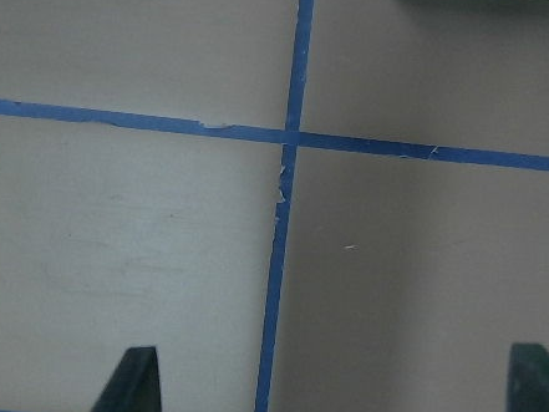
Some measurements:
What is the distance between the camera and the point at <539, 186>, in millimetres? 405 millimetres
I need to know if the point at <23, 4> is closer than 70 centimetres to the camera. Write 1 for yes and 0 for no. 1
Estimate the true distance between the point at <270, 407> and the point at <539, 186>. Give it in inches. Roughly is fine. 10 inches
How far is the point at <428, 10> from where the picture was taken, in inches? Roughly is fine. 15 inches
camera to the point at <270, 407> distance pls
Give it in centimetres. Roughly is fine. 45 centimetres
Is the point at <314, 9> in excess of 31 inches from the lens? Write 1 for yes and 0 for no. 0
